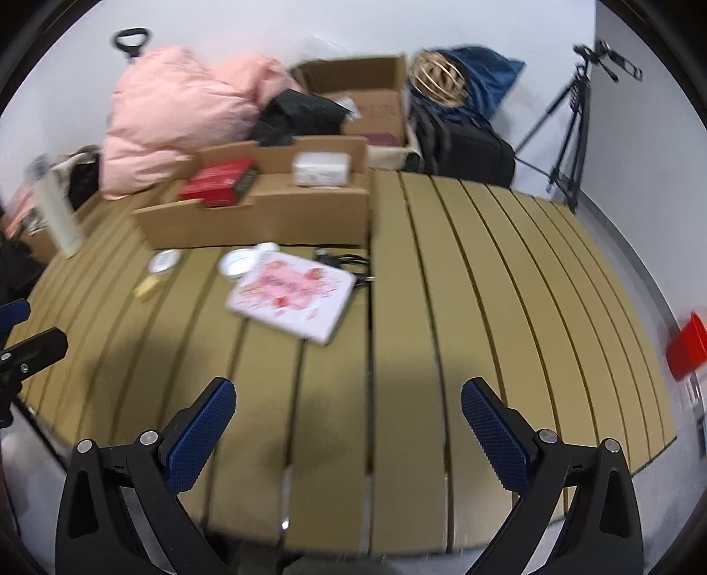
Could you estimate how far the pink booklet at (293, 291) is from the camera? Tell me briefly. Close to 23.7 centimetres.
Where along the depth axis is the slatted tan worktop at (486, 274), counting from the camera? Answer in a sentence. It's 27.9 centimetres away.
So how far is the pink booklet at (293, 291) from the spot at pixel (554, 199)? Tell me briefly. Around 97.6 centimetres.
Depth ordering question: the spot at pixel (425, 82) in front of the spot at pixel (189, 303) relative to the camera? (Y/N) N
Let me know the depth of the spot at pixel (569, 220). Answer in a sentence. That's 38.9 centimetres.
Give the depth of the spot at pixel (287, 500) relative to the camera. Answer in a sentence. It's roughly 14.4 centimetres from the lens.
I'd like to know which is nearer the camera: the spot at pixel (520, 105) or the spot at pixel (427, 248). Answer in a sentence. It's the spot at pixel (427, 248).
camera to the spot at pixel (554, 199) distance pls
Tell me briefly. Estimated at 71.1 centimetres.
